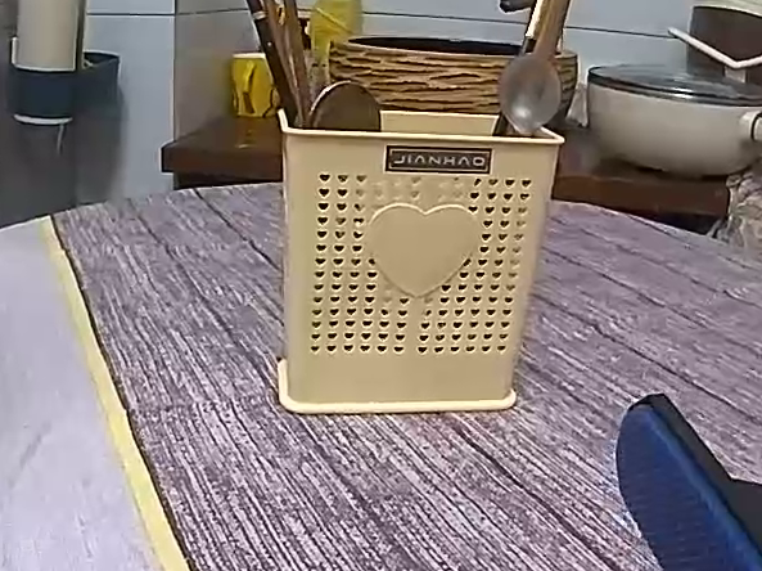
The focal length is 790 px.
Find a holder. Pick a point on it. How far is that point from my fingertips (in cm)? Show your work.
Where the fingertips would meet: at (295, 388), depth ≈ 13.1 cm
Holder: at (401, 268), depth ≈ 39.4 cm
Ahead = object depth - fingertip depth = 39.4 - 13.1 = 26.3 cm
Right of the fingertips ≈ 5.3 cm
Down from the fingertips ≈ 0.8 cm
Distance = √(ahead² + right² + down²) = √(26.3² + 5.3² + 0.8²) = 26.8 cm
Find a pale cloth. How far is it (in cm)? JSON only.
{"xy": [39, 542], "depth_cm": 29.1}
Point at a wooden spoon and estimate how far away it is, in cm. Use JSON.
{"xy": [343, 107], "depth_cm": 42.6}
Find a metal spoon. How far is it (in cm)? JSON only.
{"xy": [530, 94], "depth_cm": 42.5}
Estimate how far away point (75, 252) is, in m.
0.624
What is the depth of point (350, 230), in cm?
38.7
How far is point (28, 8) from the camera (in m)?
0.931
